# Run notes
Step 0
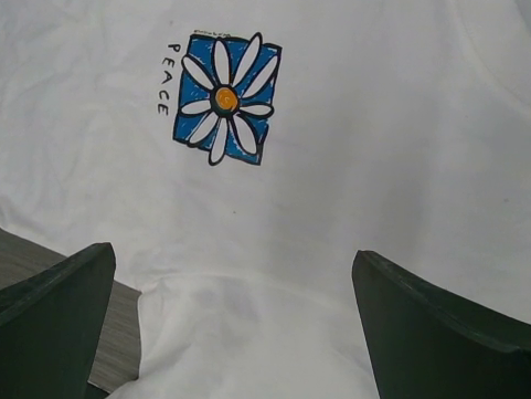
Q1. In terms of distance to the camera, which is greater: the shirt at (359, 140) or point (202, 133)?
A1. Point (202, 133) lies farther out.

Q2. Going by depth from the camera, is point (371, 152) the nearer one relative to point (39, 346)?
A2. no

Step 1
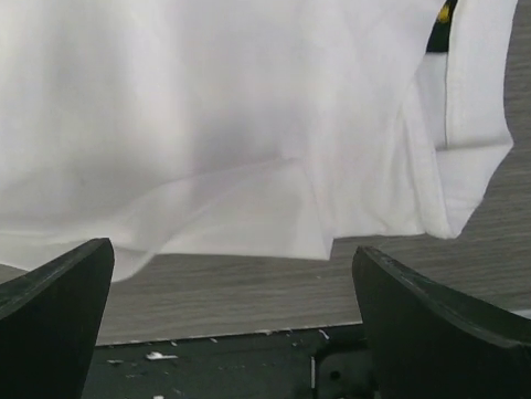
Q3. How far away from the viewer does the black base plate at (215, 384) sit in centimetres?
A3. Roughly 24.7 centimetres.

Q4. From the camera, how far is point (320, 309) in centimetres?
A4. It's 24.4 centimetres away.

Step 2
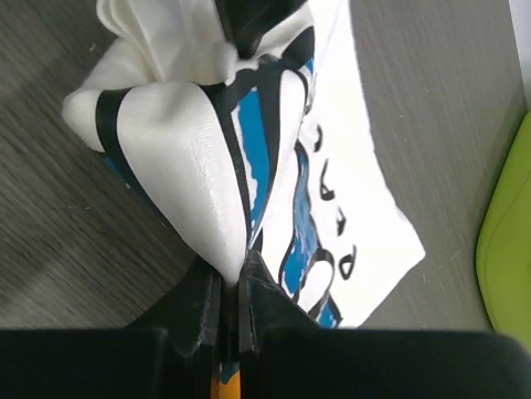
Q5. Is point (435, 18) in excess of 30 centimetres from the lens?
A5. yes

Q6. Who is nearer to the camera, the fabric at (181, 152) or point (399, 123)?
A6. That would be the fabric at (181, 152).

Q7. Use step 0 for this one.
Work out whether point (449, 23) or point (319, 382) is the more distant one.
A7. Point (319, 382).

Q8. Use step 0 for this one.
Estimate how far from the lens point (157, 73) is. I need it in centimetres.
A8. The camera is 30.0 centimetres from point (157, 73).

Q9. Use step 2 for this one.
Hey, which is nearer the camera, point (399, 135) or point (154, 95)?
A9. Looks like point (154, 95).

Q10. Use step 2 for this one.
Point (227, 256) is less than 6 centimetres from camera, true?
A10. no

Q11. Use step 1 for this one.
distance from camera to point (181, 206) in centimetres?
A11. I'd estimate 21.8 centimetres.

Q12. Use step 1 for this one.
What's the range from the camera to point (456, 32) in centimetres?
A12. Somewhere near 21.7 centimetres.

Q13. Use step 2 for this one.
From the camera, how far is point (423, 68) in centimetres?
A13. Depth: 40.9 centimetres.

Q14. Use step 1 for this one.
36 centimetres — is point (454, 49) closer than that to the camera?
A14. yes

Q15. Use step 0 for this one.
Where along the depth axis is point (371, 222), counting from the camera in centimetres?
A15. Somewhere near 25.1 centimetres.

